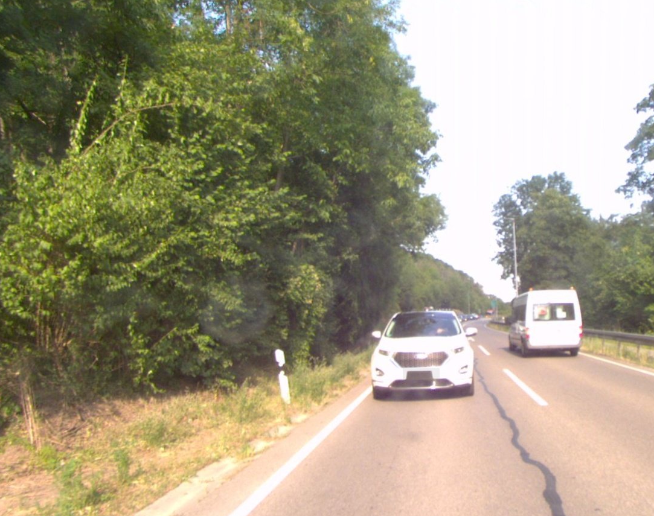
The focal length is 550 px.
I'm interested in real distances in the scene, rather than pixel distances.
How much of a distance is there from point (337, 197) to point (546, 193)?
49.6 meters

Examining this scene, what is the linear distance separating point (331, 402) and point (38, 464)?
5427mm

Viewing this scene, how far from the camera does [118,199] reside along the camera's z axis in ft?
25.2

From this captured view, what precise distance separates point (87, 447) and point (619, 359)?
15.4m

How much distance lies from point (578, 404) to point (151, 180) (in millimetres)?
7537

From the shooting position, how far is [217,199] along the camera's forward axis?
10.4 metres

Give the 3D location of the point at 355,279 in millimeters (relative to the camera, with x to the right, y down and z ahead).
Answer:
(1113, 762, 19227)

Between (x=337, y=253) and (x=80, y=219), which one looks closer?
(x=80, y=219)

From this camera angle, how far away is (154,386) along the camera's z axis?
376 inches

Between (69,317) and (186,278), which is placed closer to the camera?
(69,317)

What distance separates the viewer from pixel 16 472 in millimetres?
6033

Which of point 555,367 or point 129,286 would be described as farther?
point 555,367

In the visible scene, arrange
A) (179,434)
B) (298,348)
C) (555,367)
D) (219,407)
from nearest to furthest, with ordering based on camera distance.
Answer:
(179,434)
(219,407)
(298,348)
(555,367)

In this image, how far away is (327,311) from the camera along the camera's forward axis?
16311 mm

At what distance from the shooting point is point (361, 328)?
2130 centimetres

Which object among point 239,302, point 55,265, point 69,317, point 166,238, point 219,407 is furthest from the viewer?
point 239,302

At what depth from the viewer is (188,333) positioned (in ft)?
31.2

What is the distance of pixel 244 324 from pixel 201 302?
2307 millimetres

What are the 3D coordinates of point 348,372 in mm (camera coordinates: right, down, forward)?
(623, 2932, 14053)

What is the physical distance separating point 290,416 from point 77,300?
3.83 m

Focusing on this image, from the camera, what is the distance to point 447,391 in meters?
9.34

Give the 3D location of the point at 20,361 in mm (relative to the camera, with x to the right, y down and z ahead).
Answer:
(-3608, 1316, 7549)

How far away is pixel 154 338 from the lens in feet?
29.9
